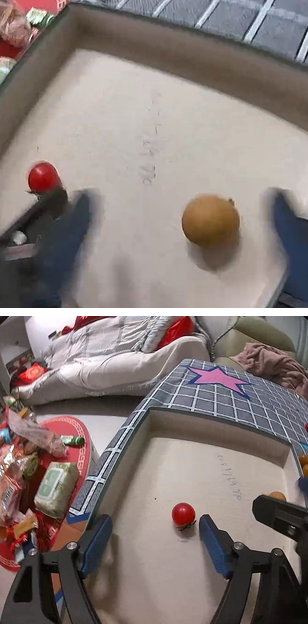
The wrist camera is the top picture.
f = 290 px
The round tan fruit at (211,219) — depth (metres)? about 0.119 metres
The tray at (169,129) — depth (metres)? about 0.166 metres
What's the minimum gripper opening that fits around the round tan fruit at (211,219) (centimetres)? about 2.6 centimetres
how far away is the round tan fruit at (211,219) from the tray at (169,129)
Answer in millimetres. about 64 millimetres
